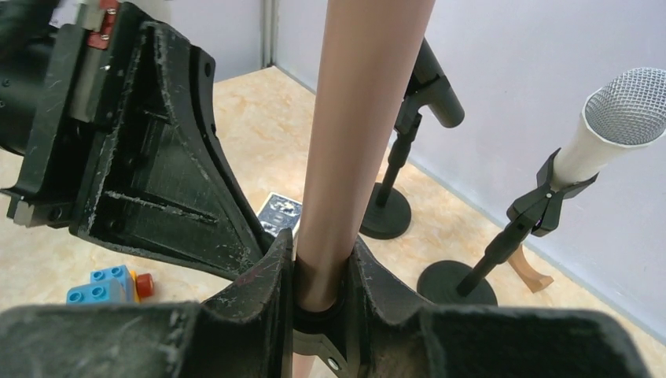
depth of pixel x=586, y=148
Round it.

Relative to the camera, pixel x=586, y=148 sits at a depth of 0.25 m.

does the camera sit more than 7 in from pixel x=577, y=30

Yes.

